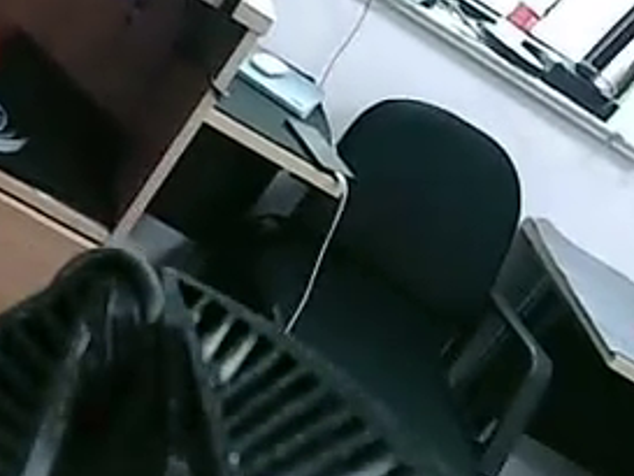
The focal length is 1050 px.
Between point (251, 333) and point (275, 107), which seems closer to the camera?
point (251, 333)

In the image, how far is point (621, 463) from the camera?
2.258 meters

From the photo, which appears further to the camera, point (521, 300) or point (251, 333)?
point (521, 300)

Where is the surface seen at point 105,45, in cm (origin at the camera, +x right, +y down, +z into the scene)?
(-35.0, -32.0, 171.1)

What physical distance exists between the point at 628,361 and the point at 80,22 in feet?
3.617

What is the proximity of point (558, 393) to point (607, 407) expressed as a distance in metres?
0.097

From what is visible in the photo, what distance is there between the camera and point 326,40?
2.356 metres

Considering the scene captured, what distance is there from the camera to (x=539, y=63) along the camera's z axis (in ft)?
8.033

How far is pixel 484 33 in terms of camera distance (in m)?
2.412

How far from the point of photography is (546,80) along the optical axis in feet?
7.926

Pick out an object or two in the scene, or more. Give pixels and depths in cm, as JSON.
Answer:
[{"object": "black office chair", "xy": [428, 196], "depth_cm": 215.0}]

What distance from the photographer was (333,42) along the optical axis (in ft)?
7.739

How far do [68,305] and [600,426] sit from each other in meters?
2.213

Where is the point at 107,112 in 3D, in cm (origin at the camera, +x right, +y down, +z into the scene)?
(-35.6, -21.3, 176.5)

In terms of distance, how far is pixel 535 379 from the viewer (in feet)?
6.547

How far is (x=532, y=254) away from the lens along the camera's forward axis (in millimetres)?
2325

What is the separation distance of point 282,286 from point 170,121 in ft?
1.541

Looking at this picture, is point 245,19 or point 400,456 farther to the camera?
point 245,19
